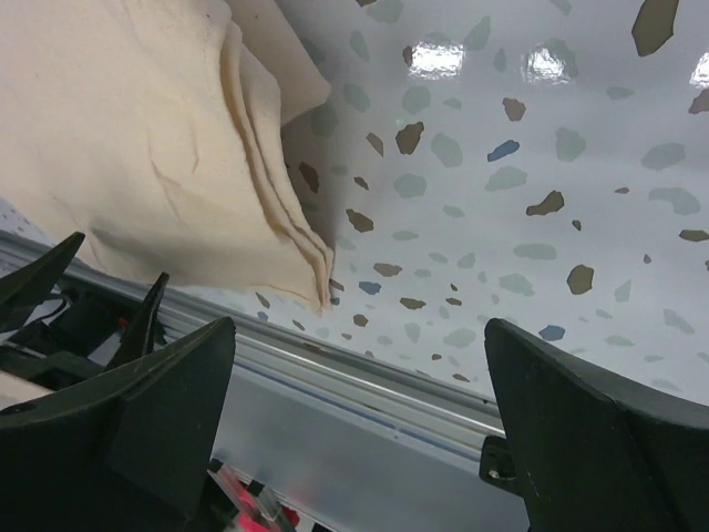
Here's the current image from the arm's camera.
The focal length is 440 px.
<question>Looking at this photo, what's the depth of the spot at <449, 159>?</question>
<answer>Its depth is about 21 cm.</answer>
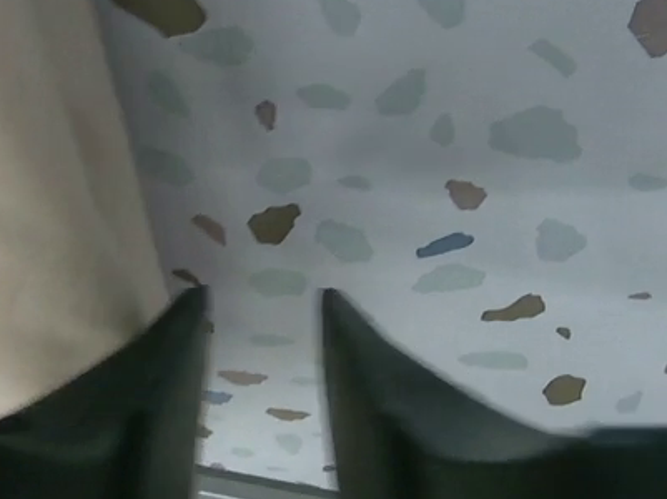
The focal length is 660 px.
<question>Looking at this photo, what's the depth of the spot at <328, 473>?</question>
<answer>Its depth is about 32 cm.</answer>
